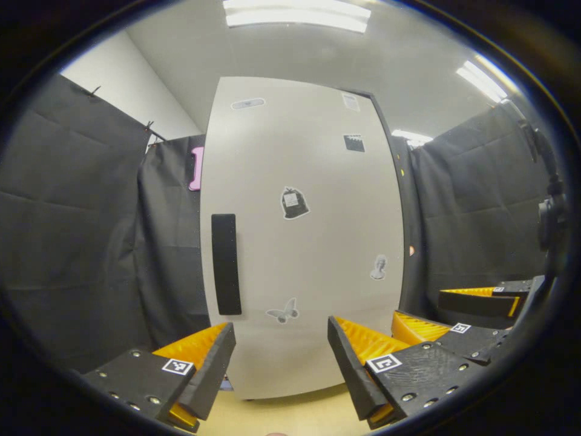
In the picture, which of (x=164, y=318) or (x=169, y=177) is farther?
(x=169, y=177)

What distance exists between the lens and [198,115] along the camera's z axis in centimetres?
247.6

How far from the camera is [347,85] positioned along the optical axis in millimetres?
1755

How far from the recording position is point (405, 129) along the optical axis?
2448 millimetres

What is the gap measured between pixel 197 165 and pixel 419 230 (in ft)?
4.719

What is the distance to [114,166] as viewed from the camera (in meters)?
0.707

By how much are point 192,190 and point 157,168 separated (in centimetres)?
34.1

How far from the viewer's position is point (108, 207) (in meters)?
0.656

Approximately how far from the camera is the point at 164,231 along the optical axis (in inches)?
34.67

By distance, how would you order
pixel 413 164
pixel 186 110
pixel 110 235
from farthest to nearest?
1. pixel 186 110
2. pixel 413 164
3. pixel 110 235

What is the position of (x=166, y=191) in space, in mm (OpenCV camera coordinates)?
(-726, -180, 958)

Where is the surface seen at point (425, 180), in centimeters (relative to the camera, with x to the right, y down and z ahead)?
(85.9, -26.5, 98.4)

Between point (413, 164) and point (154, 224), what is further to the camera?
point (413, 164)

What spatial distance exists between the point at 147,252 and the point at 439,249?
1571 mm

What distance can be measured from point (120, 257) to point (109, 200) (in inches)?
13.61

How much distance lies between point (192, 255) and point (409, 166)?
1.502 metres

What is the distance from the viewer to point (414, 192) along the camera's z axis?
1.073 meters

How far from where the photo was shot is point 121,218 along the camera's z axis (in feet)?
2.457

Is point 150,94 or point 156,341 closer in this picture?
point 156,341

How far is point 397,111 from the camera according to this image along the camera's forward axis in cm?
205.8

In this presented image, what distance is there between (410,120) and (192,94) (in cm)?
321.6

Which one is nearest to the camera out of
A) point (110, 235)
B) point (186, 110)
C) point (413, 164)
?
point (110, 235)

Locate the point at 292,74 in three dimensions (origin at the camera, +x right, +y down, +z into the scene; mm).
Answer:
(68, -1918, 1677)
